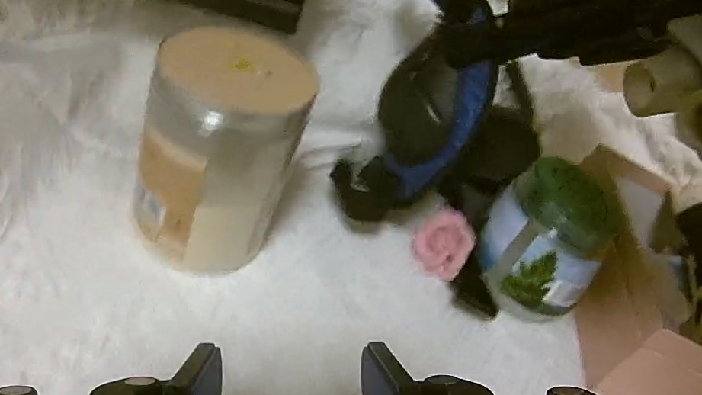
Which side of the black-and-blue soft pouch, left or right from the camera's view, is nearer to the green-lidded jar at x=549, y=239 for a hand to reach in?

right

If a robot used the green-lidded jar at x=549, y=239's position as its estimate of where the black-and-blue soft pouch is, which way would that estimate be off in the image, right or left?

right

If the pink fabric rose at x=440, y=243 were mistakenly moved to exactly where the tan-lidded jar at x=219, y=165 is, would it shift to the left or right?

left

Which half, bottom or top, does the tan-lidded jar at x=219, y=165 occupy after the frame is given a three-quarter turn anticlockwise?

top

